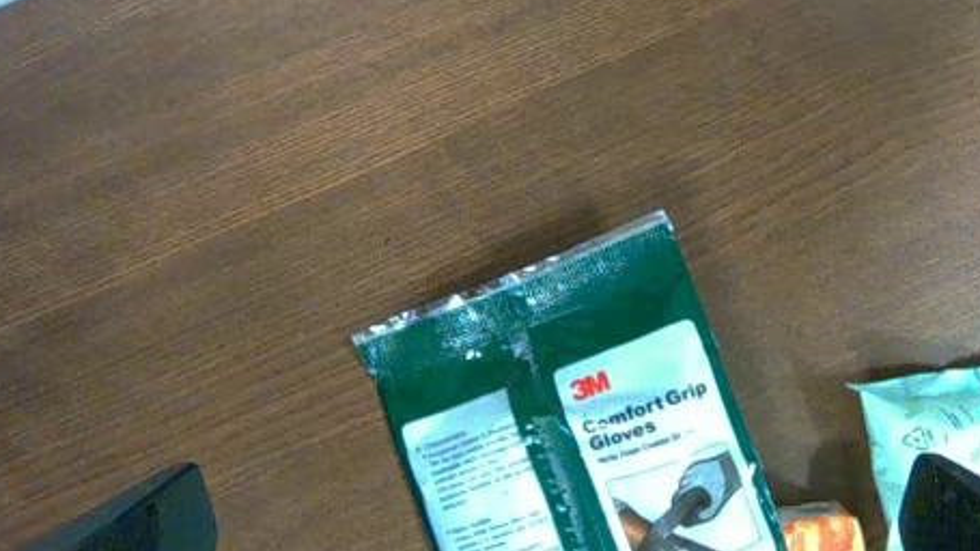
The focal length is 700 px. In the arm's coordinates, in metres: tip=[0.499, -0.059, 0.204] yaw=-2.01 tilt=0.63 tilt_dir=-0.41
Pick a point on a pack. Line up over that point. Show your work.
Pack: at (576, 450)
Spot straight below the gripper: (567, 416)
Gap right in the picture ≈ 0.003 m
Gap up in the picture ≈ -0.014 m
Picture right, in the arm's axes = (cos(yaw), sin(yaw)) = (cos(-2.01), sin(-2.01)) = (-0.425, -0.905)
Picture up, in the arm's axes = (-sin(yaw), cos(yaw)) = (0.905, -0.425)
Move = gap right × picture right + gap up × picture up = 0.003 × (-0.425, -0.905) + (-0.014) × (0.905, -0.425) = (-0.014, 0.003) m
Goal = tip + move = (0.499, -0.059) + (-0.014, 0.003) = (0.485, -0.056) m
Distance to move = √((-0.014)² + 0.003²) = 0.014 m
Lined up before moving (within 0.02 m)? 0.014 < 0.02, so yes
